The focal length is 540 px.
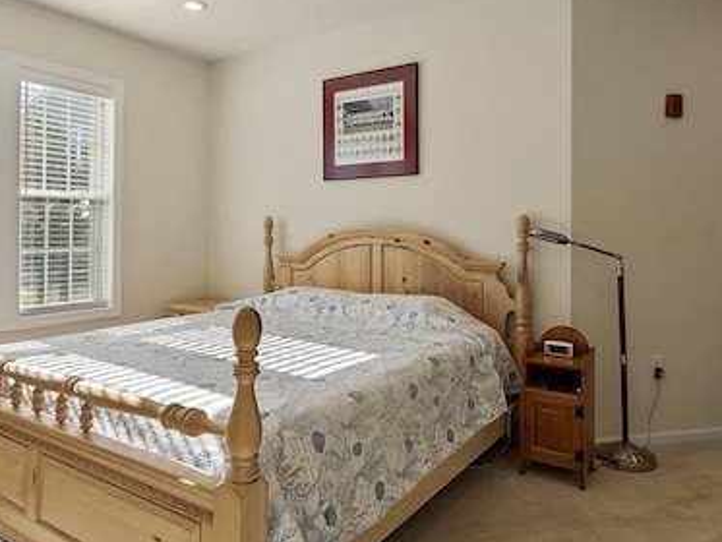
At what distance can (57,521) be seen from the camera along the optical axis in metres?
1.82

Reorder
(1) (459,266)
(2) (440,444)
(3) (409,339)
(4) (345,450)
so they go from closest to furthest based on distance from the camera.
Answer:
1. (4) (345,450)
2. (2) (440,444)
3. (3) (409,339)
4. (1) (459,266)

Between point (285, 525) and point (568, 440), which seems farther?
point (568, 440)

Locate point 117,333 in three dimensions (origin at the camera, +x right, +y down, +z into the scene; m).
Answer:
(-1.21, 0.30, 2.79)

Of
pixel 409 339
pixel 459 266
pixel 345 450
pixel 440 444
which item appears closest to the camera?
pixel 345 450

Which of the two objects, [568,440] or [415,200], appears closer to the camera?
[568,440]

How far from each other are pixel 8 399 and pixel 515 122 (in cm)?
273

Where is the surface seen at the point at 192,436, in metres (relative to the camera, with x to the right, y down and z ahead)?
(-0.43, 0.43, 1.46)

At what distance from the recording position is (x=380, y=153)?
3.55 metres

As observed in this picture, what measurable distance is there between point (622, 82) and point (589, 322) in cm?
137

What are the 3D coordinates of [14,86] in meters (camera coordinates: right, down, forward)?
(-2.14, -1.16, 3.37)

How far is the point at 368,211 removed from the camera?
12.0 ft

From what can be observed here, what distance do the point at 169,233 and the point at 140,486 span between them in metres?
3.07

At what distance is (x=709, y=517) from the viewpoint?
230cm

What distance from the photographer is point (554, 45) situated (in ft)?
9.43

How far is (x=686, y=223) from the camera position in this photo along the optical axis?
9.96ft

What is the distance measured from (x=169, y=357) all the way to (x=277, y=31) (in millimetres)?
2524

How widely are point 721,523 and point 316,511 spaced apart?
5.95ft

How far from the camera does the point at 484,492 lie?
258 cm

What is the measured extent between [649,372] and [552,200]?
115 centimetres

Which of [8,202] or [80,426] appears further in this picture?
[8,202]

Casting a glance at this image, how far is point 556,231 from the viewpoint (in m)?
2.94

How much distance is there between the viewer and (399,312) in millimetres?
2965
